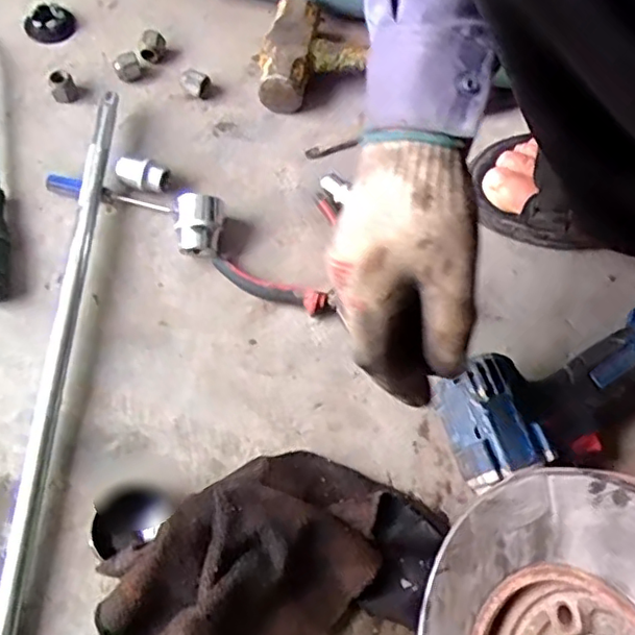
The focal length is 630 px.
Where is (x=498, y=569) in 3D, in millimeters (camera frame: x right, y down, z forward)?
(105, 146, 365)

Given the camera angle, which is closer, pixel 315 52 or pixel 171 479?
pixel 171 479

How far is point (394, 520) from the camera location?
1.437 ft

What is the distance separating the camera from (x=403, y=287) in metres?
0.326

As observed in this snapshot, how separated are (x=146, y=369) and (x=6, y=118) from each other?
0.275 metres

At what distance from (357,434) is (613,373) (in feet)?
0.638

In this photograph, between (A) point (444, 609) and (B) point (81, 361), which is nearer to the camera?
(A) point (444, 609)

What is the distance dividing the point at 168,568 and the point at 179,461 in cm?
9.0

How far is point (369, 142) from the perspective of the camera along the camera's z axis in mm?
346

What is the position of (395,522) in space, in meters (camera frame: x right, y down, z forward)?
(0.054, 0.143, 0.438)

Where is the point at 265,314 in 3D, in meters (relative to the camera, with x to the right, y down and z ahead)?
(-0.043, -0.003, 0.515)

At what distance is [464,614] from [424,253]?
0.223 m

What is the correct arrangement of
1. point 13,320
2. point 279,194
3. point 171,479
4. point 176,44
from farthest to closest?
point 176,44 → point 279,194 → point 13,320 → point 171,479

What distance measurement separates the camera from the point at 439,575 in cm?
40.8

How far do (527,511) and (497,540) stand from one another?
2.9cm

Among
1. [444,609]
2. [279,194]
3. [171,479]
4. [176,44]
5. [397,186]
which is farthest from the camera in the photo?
[176,44]

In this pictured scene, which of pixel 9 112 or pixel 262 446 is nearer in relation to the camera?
pixel 262 446

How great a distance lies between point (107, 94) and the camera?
0.584 metres

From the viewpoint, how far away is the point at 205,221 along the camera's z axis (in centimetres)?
50.6

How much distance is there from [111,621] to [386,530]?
0.613ft

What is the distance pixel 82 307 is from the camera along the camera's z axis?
0.503 meters

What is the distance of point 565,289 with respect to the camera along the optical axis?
542mm

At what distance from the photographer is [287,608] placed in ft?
1.337
